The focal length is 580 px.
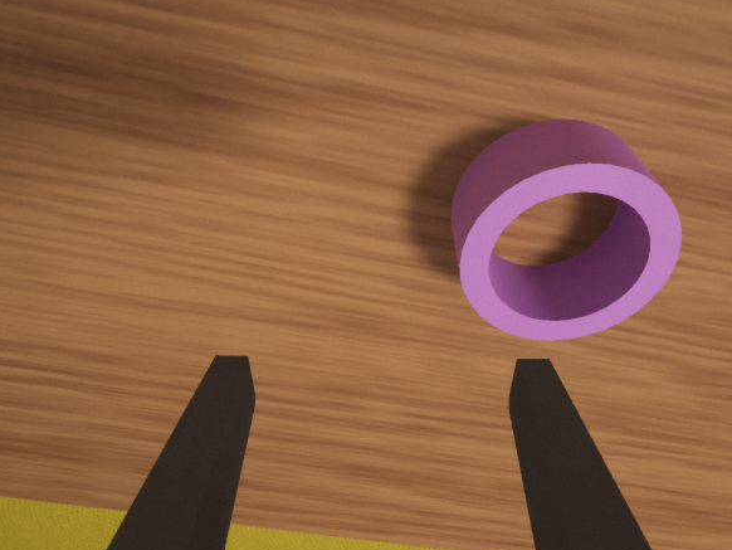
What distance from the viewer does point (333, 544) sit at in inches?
82.02

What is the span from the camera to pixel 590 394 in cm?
40.2

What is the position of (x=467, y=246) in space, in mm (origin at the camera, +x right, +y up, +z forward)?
(48, 14, 271)

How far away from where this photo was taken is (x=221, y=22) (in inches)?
10.20

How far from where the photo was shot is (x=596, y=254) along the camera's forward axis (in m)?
0.32

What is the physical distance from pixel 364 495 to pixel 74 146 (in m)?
0.34

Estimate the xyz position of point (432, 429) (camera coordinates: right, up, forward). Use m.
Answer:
(0.050, -0.116, 0.430)

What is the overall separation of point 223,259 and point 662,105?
0.809 ft

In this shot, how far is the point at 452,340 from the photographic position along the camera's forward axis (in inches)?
14.71

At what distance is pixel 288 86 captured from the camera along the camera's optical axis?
10.85 inches

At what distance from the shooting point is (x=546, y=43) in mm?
260

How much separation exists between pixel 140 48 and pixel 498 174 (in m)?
0.17

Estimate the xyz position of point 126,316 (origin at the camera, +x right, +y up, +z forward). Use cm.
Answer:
(-15.1, -2.6, 36.8)

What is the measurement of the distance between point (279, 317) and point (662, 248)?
0.22m

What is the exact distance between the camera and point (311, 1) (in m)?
0.25

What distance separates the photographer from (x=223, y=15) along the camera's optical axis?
25.7cm
